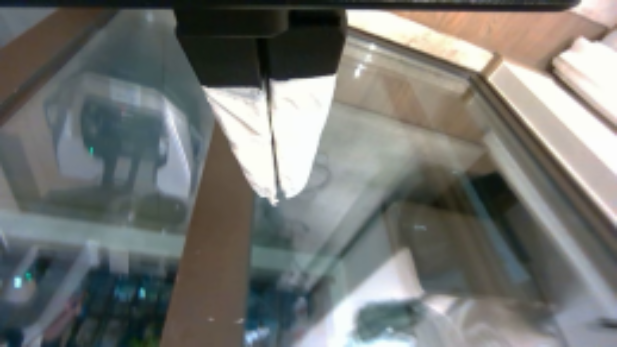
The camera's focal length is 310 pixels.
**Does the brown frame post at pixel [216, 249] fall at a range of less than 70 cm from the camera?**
yes

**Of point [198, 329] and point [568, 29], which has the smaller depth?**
point [198, 329]

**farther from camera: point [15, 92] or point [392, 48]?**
point [392, 48]

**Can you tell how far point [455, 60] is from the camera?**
126.1 cm

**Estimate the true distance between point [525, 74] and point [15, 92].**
153.4 cm

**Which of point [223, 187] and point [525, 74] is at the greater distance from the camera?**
point [525, 74]

